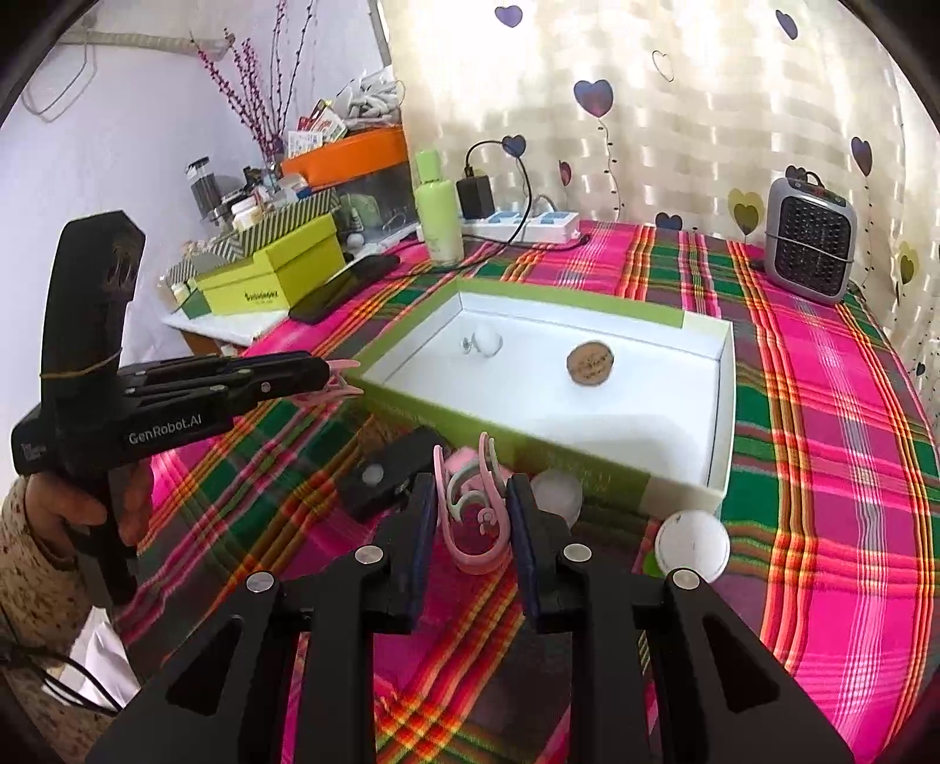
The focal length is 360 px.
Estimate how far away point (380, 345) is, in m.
0.267
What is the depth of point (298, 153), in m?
0.531
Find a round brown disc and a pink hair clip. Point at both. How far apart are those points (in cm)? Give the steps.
Round brown disc: pixel (591, 365), depth ≈ 22.0 cm
Pink hair clip: pixel (470, 518), depth ≈ 12.5 cm
Offset across the image ≈ 10.0 cm
Depth offset = 22.0 - 12.5 = 9.5 cm
Distance = √(offset across the image² + depth offset²) = √(10.0² + 9.5²) = 13.8 cm
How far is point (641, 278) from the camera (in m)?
0.338
